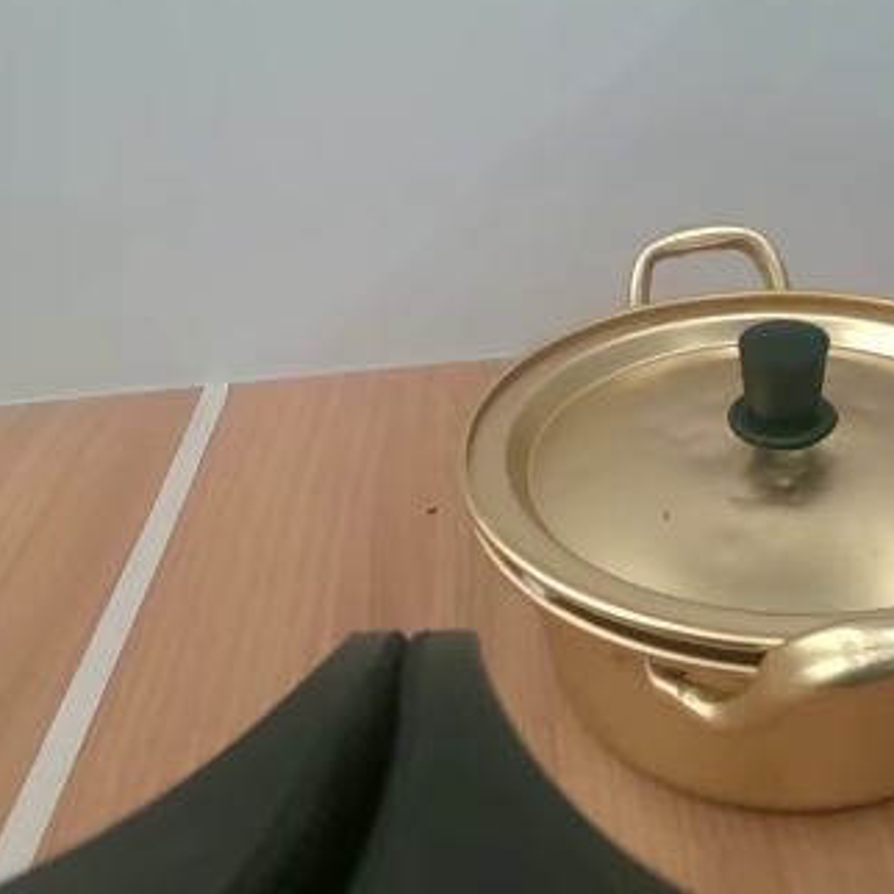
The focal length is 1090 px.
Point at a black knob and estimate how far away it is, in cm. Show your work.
Location: (787, 384)
Edges: (782, 320), (782, 451)
Span in the image = 451 - 320 = 131 px
Physical span ~ 3.3 cm
Distance from the camera = focal length * physical span / span in the image = 1090 * 3.3 / 131 = 27.5 cm
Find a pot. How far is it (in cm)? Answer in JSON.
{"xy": [814, 531], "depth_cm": 25.1}
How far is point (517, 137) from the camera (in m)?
0.447
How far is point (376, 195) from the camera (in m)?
0.460
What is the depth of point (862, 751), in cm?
24.8
